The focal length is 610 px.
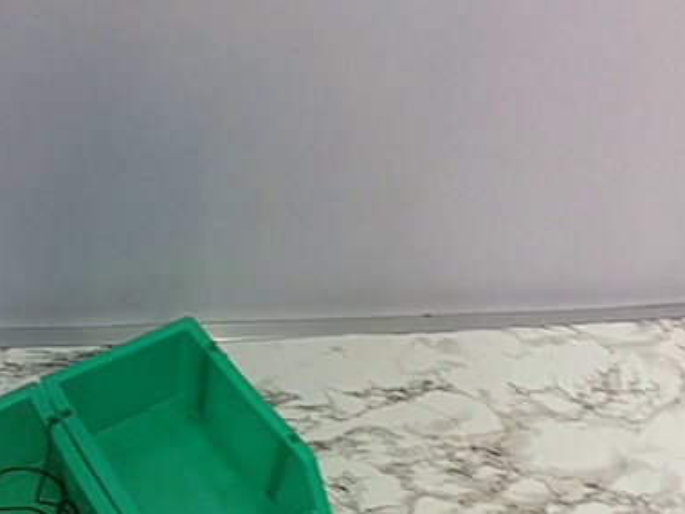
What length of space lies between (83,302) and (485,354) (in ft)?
1.24

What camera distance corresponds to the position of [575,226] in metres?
0.59

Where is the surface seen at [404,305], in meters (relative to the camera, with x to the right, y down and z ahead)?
(0.062, 0.048, 0.602)

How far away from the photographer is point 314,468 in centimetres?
36.0

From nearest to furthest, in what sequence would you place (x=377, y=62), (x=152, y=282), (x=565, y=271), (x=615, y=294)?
(x=377, y=62), (x=152, y=282), (x=565, y=271), (x=615, y=294)

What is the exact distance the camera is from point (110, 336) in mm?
507

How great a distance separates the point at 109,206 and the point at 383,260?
0.25 meters

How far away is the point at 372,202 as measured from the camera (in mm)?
507

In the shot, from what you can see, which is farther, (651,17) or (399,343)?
(399,343)

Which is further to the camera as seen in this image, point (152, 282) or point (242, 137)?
point (152, 282)

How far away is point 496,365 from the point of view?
56.8 cm

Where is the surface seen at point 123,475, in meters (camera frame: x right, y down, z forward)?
(-0.155, 0.155, 0.395)

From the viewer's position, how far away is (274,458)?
38.1cm

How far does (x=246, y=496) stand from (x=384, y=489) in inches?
4.19

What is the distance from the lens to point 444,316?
0.62 metres

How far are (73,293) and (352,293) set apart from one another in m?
0.26

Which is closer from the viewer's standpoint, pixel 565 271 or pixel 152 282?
pixel 152 282

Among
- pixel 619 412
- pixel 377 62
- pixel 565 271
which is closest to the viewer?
pixel 377 62

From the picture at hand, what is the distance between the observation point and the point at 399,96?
44.7 centimetres

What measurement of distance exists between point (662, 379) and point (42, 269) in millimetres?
634

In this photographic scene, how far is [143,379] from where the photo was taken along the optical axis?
41.6 cm

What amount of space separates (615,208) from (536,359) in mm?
177

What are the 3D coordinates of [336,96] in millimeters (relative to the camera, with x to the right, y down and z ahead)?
(-4, -117, 434)
